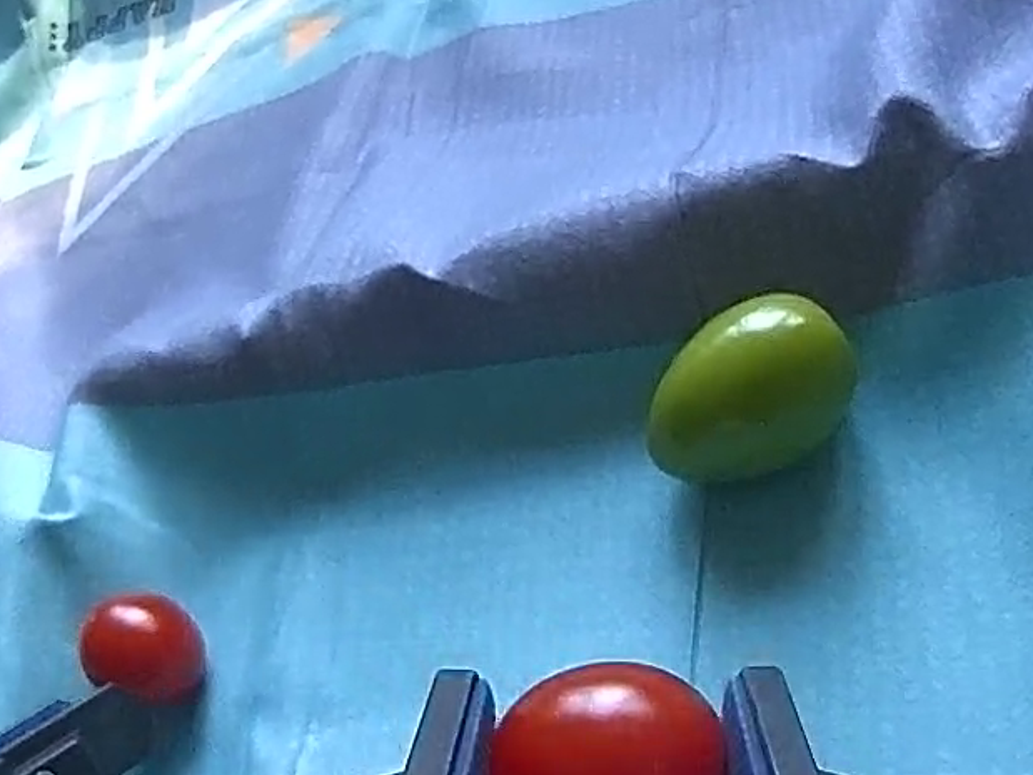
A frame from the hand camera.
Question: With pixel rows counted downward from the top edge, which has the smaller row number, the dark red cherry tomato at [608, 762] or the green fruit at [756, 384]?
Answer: the green fruit

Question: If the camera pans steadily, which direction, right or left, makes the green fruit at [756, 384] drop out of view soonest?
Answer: left

